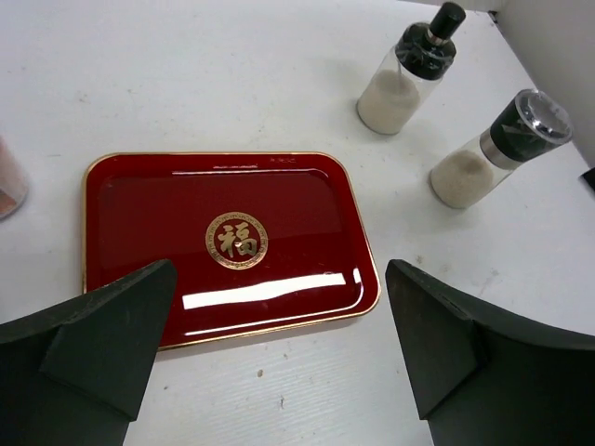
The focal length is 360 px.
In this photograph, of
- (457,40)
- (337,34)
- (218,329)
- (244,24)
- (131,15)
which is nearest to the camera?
(218,329)

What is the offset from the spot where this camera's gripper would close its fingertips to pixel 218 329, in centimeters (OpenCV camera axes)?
(-5.2, 6.4, 13.8)

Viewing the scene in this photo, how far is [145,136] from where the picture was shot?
0.343 metres

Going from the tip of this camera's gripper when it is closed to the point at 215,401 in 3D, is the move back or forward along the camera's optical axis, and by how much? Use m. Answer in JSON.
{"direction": "forward", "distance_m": 0.118}

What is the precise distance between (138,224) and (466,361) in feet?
0.912

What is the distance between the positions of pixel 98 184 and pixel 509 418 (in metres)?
0.311

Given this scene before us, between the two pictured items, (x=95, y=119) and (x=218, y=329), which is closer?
(x=218, y=329)

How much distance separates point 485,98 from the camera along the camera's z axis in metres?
0.540

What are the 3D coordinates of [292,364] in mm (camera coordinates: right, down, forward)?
(1, 112, 296)

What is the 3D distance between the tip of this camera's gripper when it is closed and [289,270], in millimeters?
179

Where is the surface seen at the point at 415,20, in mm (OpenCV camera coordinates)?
(198, -331, 572)

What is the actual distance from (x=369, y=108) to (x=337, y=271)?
0.664 ft

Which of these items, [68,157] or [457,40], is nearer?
[68,157]

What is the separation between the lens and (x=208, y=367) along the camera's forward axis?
0.906ft

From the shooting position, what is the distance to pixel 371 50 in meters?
0.503

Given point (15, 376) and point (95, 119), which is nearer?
point (15, 376)

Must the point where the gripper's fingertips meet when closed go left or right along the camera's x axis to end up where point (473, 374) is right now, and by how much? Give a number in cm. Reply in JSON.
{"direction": "right", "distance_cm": 4.5}

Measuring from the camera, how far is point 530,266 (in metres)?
0.422

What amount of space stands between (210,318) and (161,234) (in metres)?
0.082

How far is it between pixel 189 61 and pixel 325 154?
0.185 meters

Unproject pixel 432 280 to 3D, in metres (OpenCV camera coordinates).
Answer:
(0.045, 0.016, 0.115)

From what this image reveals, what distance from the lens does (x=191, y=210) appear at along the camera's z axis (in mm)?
322

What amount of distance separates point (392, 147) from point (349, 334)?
0.234 metres

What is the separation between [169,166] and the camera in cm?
32.5

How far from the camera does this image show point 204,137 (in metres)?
0.361

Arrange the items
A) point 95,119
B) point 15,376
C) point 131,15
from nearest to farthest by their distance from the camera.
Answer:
point 15,376 < point 95,119 < point 131,15

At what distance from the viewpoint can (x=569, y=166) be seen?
1.742ft
